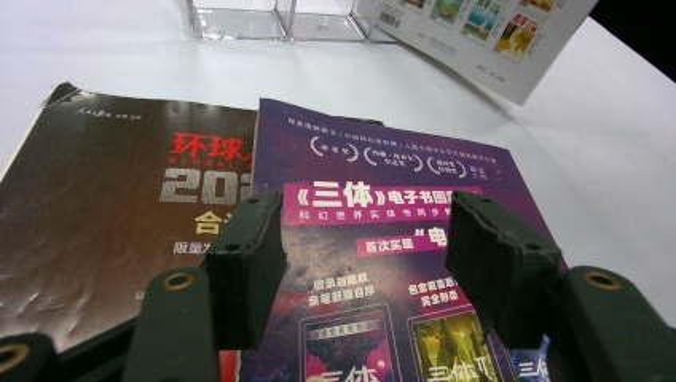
Okay, how far behind the surface at column 204, row 214 does the surface at column 469, row 179 sit? Roughly is fine. Answer in a sentence. The surface at column 469, row 179 is 5cm farther back.
